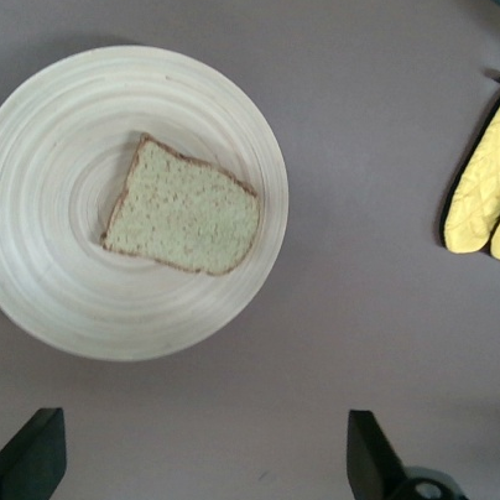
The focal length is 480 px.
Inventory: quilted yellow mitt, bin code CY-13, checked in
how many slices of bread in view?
just one
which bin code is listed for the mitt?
The mitt is listed under bin code CY-13.
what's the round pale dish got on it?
There's a slice of bread on it.
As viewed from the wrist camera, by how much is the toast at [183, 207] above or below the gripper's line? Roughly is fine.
3 inches up
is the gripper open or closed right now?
The gripper is open, with its two fingers well apart.
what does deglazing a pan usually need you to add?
a liquid, like wine or stock
